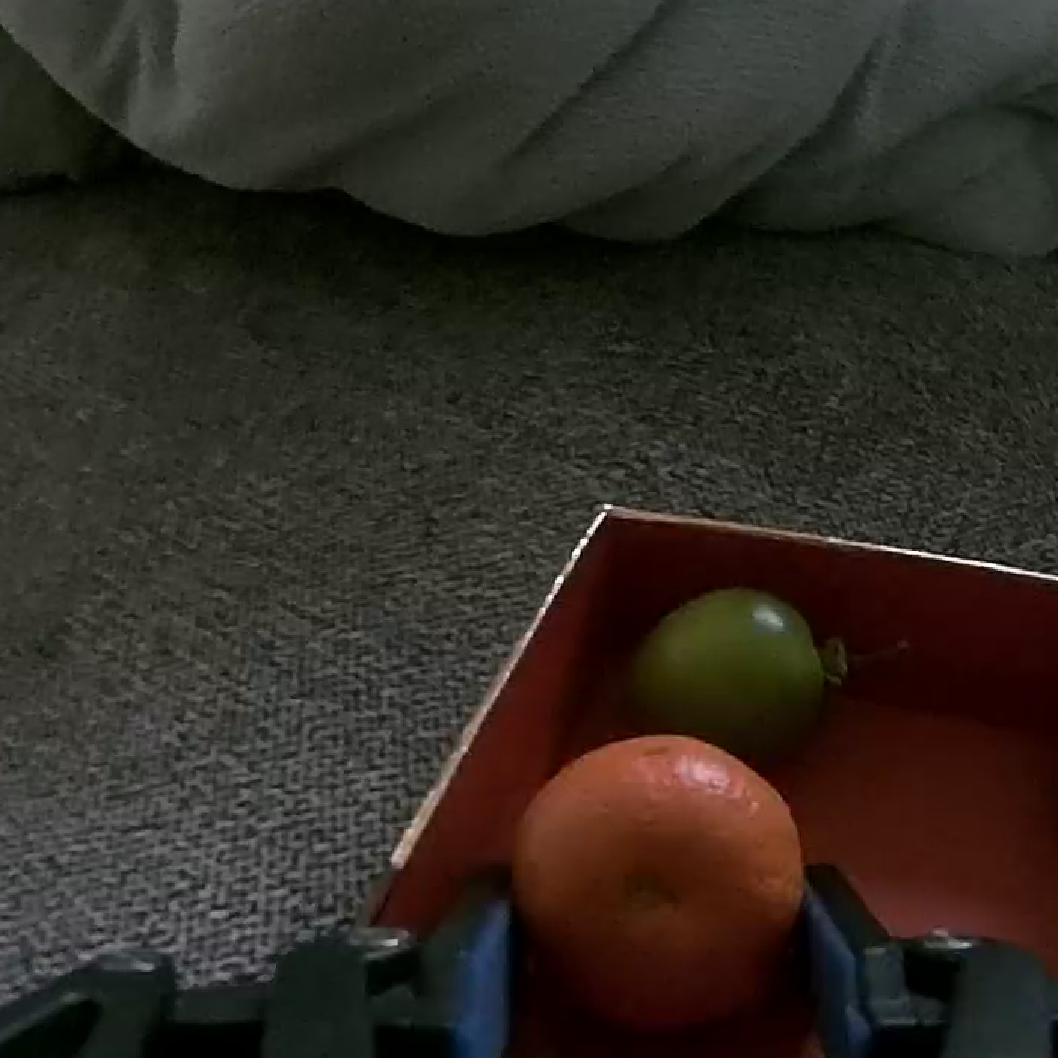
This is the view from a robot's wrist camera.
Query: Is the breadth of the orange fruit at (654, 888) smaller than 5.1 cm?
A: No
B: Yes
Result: B: Yes
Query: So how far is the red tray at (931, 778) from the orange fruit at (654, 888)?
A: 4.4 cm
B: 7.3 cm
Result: B: 7.3 cm
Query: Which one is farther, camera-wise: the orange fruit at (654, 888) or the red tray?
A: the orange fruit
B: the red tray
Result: B: the red tray
